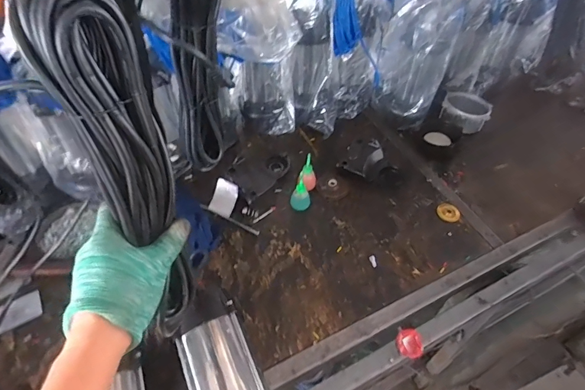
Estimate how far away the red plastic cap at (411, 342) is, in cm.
71.9
